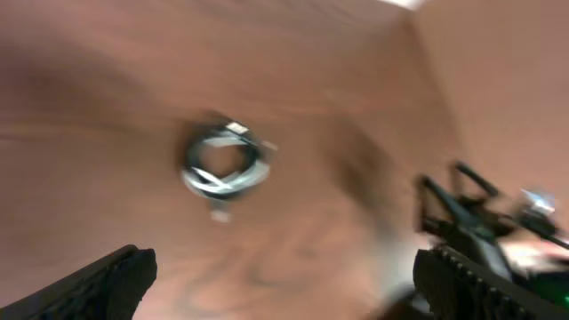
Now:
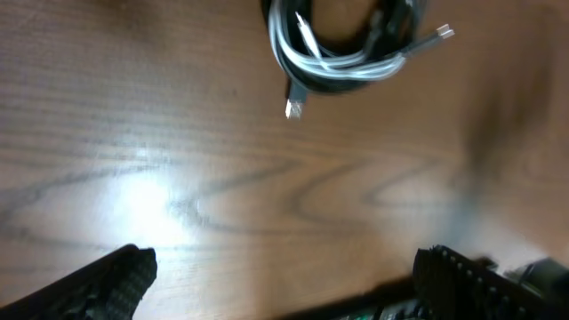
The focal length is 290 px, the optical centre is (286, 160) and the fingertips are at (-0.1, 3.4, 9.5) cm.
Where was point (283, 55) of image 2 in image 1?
[196, 189]
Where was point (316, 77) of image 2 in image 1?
[226, 194]
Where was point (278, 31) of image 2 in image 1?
[189, 179]
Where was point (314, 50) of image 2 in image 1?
[213, 180]
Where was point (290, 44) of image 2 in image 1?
[201, 182]
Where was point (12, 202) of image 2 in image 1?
out of view
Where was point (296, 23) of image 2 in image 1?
[196, 172]
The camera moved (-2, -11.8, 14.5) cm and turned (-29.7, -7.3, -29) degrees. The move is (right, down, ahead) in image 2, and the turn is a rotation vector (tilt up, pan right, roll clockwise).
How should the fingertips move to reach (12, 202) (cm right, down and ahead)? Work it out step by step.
Same point in image 1: out of view, so can't triangulate
Estimated depth ~ 17.4 cm
Right of the camera ~ -16.7 cm
Down from the camera ~ 2.5 cm
Offset = (right, down, depth) - fingertips = (-16.7, 2.5, 17.4) - (-0.1, 3.4, 9.5) = (-16.6, -0.9, 7.9) cm
Between the fingers? no
